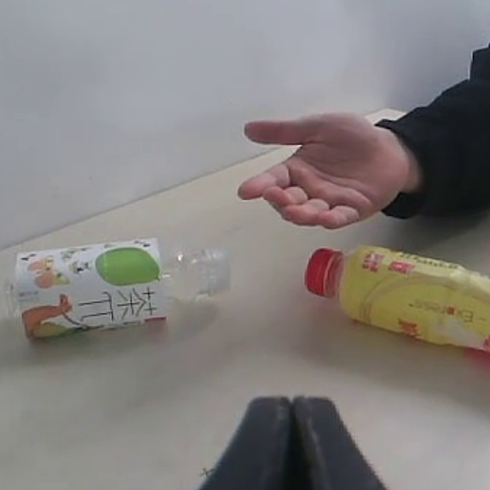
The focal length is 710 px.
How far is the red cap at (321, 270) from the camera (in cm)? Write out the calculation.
Actual size ≈ 4.0 cm
Opposite edges: (316, 295), (326, 248)
Apparent size = sqrt((326 - 316)^2 + (295 - 248)^2) = 48 px
Depth = focal length * actual size / apparent size = 710 * 4.0 / 48 = 59.2 cm
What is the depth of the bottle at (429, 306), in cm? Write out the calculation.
Actual size ≈ 6.2 cm
Opposite edges: (422, 339), (440, 262)
Apparent size = sqrt((440 - 422)^2 + (339 - 262)^2) = 79 px
Depth = focal length * actual size / apparent size = 710 * 6.2 / 79 = 55.7 cm
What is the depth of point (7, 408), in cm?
51.5
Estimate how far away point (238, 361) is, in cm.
55.2
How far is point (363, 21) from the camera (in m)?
1.010
